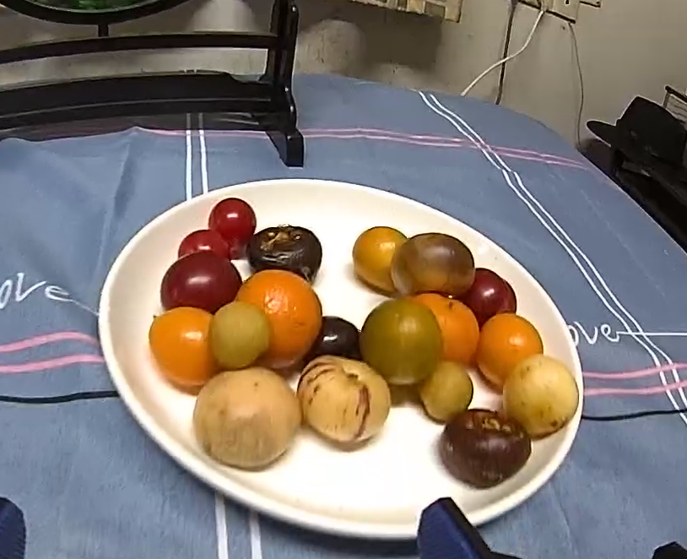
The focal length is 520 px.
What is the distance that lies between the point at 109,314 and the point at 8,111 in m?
0.330

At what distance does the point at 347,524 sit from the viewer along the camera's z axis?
0.166 m

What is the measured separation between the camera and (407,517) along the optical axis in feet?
0.660

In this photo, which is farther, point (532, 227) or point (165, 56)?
point (165, 56)

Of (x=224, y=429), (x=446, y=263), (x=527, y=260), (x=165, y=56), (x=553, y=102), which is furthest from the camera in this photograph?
(x=553, y=102)

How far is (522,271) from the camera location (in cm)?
32.7

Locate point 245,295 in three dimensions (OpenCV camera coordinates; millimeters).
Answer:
(-44, 7, 230)

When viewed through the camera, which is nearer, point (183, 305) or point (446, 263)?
point (183, 305)

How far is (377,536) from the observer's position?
0.165 metres

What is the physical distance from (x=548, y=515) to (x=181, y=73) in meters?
0.471

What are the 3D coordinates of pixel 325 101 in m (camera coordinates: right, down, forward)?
(-0.014, -0.214, 0.604)

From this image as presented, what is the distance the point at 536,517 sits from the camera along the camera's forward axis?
0.721 feet

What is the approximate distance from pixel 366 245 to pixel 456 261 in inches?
2.36

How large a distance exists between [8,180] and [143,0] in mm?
205

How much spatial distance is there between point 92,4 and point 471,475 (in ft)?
1.536

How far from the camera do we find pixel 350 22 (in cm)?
107.8

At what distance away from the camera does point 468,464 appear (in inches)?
8.37

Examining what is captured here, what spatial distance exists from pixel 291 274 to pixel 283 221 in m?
0.115

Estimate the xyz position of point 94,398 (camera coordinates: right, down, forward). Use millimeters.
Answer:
(-113, 53, 213)

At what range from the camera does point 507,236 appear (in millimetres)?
422

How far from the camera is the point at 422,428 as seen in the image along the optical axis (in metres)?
0.244

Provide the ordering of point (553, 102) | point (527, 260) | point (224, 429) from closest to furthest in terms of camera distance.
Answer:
1. point (224, 429)
2. point (527, 260)
3. point (553, 102)

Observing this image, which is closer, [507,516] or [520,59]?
[507,516]
